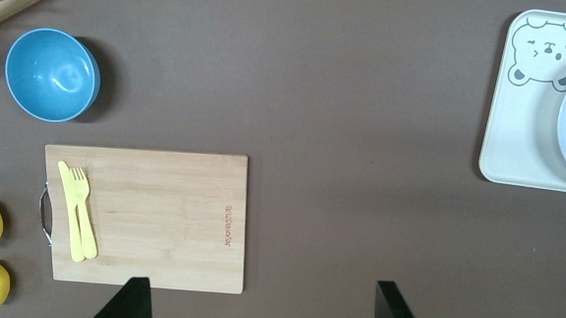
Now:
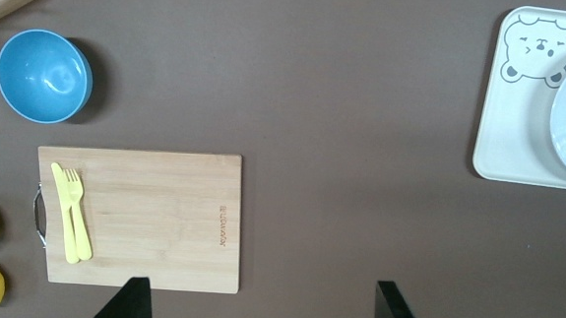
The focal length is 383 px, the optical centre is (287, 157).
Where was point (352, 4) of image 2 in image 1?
[360, 6]
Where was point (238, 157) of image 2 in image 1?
[244, 157]
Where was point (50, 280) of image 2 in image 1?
[56, 278]
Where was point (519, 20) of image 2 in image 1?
[527, 23]
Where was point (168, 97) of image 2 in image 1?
[175, 97]
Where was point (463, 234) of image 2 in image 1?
[468, 237]
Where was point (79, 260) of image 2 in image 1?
[84, 258]
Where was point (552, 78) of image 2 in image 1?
[560, 81]
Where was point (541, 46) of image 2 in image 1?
[549, 50]
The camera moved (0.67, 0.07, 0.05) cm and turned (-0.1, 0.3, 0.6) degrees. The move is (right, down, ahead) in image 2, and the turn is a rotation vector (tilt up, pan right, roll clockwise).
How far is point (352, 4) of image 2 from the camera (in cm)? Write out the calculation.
Match in image 1: (360, 6)
Lens distortion: small
Corrected for the turn = (360, 6) rotated by (0.1, -0.3, -0.6) degrees = (356, 5)
Parallax in x = 356 - 352 = 4 px, too small to triangulate
Estimated depth ≈ 57.7 cm
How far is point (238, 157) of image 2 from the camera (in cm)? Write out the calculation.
Match in image 1: (244, 157)
Lens distortion: small
Corrected for the turn = (244, 157) rotated by (0.1, -0.3, -0.6) degrees = (242, 157)
Parallax in x = 242 - 238 = 4 px, too small to triangulate
Estimated depth ≈ 61.1 cm
